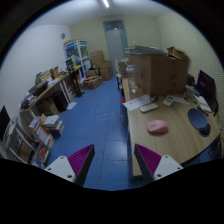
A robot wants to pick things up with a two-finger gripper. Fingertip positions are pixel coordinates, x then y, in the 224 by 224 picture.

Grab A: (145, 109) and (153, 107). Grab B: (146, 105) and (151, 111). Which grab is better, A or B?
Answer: B

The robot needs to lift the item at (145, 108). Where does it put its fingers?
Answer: [[145, 105], [151, 112]]

